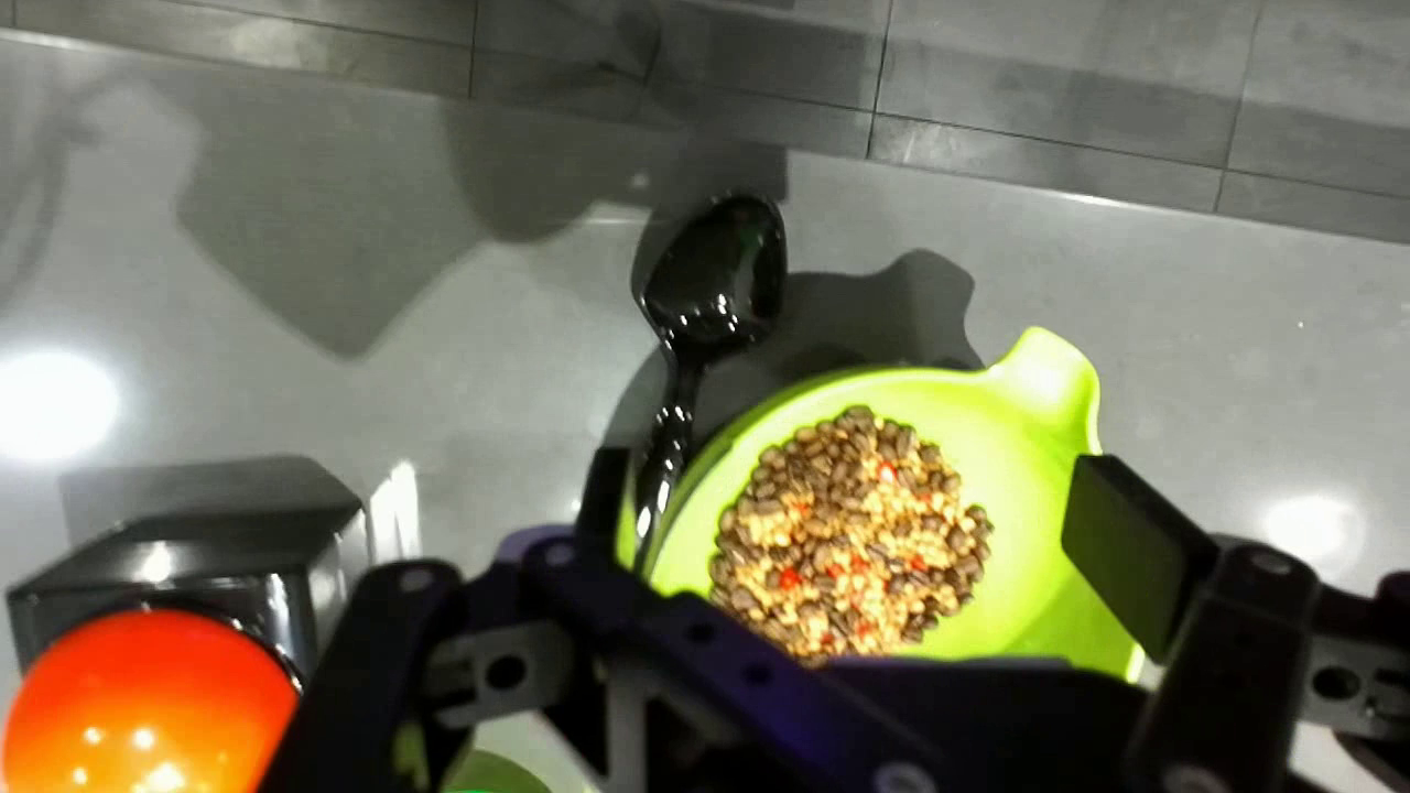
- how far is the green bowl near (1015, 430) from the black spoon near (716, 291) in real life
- Around 13.1 centimeters
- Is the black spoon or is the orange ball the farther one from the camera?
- The black spoon
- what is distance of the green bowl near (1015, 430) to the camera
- Around 32.1 centimeters
